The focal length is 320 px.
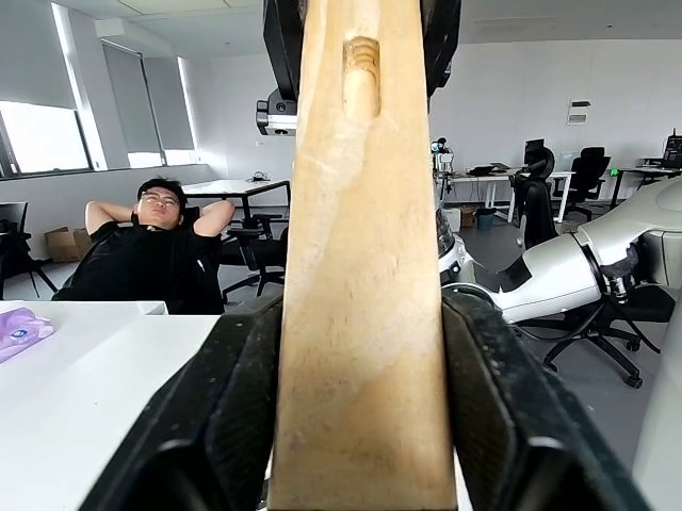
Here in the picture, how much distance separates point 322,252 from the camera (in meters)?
0.078

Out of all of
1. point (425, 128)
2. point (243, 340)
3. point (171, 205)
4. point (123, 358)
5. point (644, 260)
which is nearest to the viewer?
point (243, 340)

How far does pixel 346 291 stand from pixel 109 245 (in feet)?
4.959

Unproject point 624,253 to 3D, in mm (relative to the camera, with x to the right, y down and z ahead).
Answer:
(227, -19, 270)

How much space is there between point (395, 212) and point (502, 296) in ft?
0.867

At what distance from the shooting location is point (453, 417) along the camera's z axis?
0.070 m

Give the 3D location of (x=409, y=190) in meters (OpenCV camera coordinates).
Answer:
(0.014, -0.022, 0.081)

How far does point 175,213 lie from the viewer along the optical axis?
1438mm

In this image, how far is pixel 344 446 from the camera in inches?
2.63

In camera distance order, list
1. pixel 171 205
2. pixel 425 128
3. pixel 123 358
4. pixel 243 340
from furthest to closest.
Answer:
pixel 171 205, pixel 123 358, pixel 425 128, pixel 243 340

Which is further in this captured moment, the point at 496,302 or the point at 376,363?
the point at 496,302

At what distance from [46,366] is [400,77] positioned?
0.790 meters

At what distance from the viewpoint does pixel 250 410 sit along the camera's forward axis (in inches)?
2.42

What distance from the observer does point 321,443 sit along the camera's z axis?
67 millimetres

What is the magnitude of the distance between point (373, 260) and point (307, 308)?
0.019m

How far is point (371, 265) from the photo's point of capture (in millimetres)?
77

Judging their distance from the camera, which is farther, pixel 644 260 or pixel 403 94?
pixel 644 260

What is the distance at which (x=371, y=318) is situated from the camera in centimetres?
7.3

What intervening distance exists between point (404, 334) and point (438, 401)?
0.051 feet

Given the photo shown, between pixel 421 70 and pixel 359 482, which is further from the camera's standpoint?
pixel 421 70

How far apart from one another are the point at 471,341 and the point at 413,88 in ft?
0.230

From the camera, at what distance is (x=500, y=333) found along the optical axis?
0.213 ft

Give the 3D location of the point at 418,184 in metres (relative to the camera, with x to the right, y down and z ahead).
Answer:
(0.016, -0.023, 0.082)
